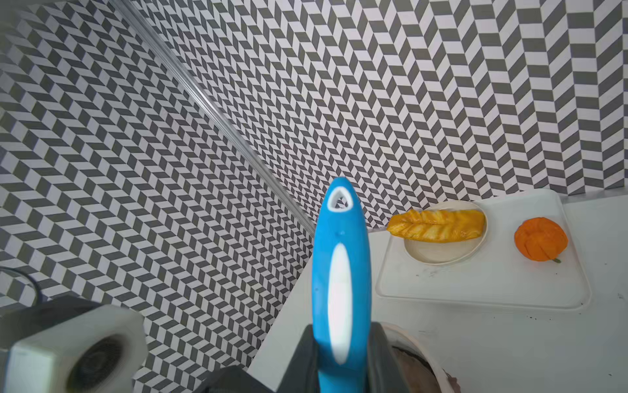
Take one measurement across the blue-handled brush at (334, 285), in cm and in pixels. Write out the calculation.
True size ~ 2.0 cm
Opposite edges: (312, 285), (370, 285)
Apparent size = 370 - 312 = 58 px
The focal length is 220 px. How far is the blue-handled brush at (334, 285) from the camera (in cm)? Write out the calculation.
Depth = focal length * true size / apparent size = 220 * 2.0 / 58 = 7.6 cm
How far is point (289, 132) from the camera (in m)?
0.656
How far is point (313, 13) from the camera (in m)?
0.419
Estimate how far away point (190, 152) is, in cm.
65.3
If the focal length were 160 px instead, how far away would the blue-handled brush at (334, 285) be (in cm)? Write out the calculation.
Depth = focal length * true size / apparent size = 160 * 2.0 / 58 = 5.5 cm
